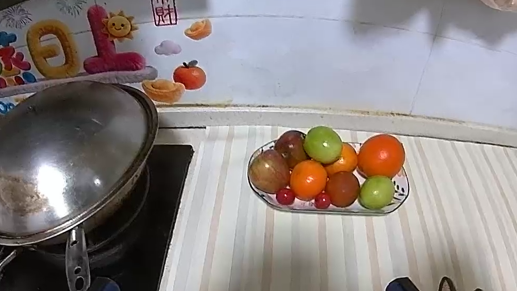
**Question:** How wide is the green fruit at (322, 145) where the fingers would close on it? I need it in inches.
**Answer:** The green fruit at (322, 145) has a width of 2.4 inches.

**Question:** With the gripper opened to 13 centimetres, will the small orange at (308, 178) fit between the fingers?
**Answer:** Yes

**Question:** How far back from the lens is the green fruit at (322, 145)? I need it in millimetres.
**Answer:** In camera coordinates, the green fruit at (322, 145) has a depth of 475 millimetres.

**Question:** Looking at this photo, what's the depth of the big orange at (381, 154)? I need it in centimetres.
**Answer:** From the lens, the big orange at (381, 154) is about 49.3 centimetres away.

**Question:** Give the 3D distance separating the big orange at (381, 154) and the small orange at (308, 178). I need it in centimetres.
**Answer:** The distance separating the big orange at (381, 154) and the small orange at (308, 178) is roughly 13.3 centimetres.

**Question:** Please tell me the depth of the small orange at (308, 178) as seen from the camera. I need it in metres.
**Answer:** In this image, the depth of the small orange at (308, 178) is roughly 0.480 metres.

